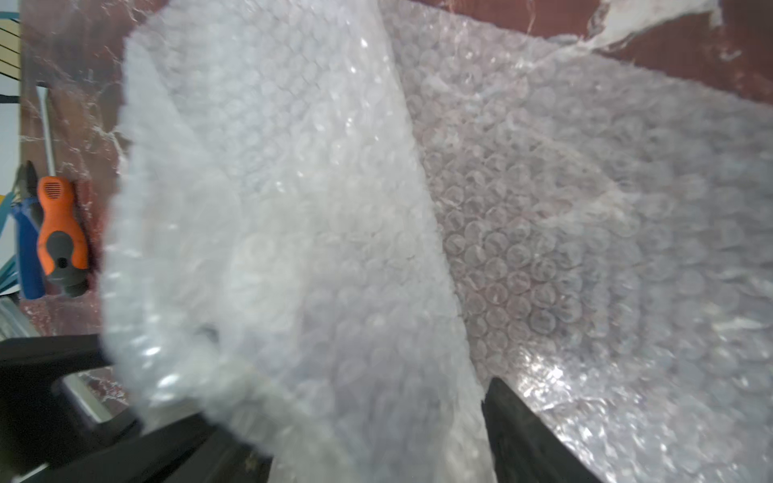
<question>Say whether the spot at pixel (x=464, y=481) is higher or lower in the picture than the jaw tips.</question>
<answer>The spot at pixel (x=464, y=481) is lower in the picture.</answer>
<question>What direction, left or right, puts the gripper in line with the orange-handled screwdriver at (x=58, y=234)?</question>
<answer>Left for the orange-handled screwdriver at (x=58, y=234).</answer>
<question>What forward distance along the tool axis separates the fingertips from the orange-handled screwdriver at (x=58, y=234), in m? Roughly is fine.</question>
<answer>About 0.17 m, forward only.</answer>
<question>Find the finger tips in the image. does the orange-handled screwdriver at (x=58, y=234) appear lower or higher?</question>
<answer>In the image, the orange-handled screwdriver at (x=58, y=234) appears higher than the finger tips.</answer>
